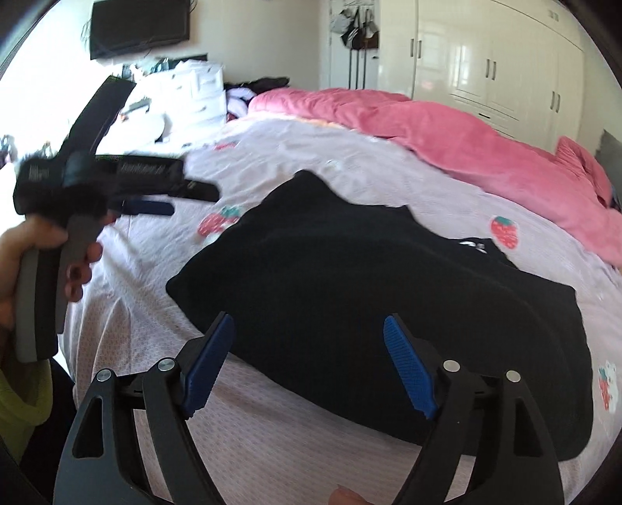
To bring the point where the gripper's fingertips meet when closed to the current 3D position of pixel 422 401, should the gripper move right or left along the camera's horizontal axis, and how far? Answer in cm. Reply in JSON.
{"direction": "right", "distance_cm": 3.7}

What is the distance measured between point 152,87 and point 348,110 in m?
1.181

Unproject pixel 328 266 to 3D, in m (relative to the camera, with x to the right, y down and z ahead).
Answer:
(0.016, 0.009, 0.198)

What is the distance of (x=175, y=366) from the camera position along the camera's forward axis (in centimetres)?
6.6

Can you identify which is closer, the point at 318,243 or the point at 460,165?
the point at 318,243

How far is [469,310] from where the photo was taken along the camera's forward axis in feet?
0.548

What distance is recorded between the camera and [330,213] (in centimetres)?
25.6

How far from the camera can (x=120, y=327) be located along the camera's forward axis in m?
0.158

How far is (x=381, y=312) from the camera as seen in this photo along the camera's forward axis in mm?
170

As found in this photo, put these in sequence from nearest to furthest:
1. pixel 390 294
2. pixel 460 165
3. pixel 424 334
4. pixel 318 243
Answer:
pixel 424 334 < pixel 390 294 < pixel 318 243 < pixel 460 165

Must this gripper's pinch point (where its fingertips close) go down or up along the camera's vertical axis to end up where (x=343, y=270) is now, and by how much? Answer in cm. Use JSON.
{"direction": "up", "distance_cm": 2.4}

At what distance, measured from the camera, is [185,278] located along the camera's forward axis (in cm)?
17.7

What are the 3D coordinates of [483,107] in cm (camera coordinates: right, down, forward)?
(173.0, -146.3, 153.2)

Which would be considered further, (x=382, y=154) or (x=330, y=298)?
(x=382, y=154)

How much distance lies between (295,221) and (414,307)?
5.56 inches

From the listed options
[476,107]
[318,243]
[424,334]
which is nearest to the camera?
[424,334]

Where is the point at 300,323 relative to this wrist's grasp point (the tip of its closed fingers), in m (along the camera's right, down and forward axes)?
(-0.007, 0.013, 0.039)

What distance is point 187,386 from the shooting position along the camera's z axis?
0.061m

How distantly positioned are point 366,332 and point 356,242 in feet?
0.287

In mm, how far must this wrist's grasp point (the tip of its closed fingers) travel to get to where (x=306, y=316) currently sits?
42

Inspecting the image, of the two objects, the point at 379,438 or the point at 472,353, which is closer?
the point at 379,438

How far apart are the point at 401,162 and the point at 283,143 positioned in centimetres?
25.0

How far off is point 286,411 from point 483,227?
0.346 metres

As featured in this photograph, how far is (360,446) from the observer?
0.368ft

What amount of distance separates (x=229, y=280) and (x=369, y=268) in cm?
11.6

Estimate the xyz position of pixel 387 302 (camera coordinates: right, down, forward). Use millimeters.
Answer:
(60, 36, 176)

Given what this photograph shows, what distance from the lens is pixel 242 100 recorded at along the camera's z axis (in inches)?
55.90
